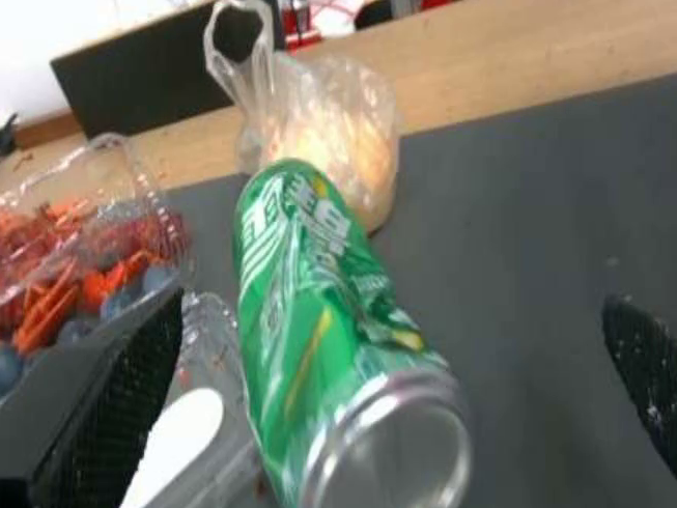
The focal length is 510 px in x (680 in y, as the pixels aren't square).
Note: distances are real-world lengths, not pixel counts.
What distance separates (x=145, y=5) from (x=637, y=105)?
0.490 m

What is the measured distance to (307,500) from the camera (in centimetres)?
13.2

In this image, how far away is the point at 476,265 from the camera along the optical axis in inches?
9.24

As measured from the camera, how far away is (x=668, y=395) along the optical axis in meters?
0.095

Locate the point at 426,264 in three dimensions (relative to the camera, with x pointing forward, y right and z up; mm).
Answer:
(246, 43, -4)

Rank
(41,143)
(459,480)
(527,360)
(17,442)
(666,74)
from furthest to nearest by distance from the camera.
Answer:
(41,143)
(666,74)
(527,360)
(459,480)
(17,442)

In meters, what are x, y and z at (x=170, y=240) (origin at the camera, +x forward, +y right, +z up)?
(0.293, -0.097, 0.006)

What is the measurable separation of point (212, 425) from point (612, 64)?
303mm

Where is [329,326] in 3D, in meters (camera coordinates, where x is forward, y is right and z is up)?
(0.147, -0.003, -0.016)

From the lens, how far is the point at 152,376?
0.345 feet

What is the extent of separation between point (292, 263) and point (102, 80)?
46.7 centimetres

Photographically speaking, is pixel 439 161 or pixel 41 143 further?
pixel 41 143

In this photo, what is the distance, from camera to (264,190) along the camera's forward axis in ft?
0.713

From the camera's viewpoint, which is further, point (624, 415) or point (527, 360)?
point (527, 360)

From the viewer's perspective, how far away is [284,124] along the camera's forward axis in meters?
0.270

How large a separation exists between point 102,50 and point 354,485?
20.22 inches

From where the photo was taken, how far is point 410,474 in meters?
0.141

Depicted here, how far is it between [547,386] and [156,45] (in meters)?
0.472

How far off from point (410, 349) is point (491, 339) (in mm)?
73

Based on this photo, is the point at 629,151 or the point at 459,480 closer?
the point at 459,480

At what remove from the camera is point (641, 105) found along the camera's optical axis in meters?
0.284

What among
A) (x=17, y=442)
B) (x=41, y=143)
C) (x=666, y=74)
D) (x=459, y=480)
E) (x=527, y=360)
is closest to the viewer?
(x=17, y=442)

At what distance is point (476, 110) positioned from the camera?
34.9 centimetres
